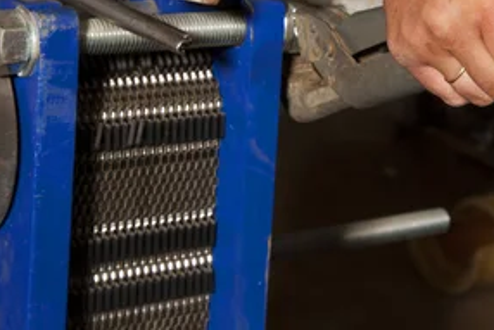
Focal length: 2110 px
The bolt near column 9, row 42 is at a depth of 4.5 feet.
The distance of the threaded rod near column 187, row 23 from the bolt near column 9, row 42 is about 0.4 feet.
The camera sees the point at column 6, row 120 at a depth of 4.6 feet.
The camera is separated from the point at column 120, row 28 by 4.7 feet.
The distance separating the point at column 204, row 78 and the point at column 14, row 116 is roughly 0.5 feet.
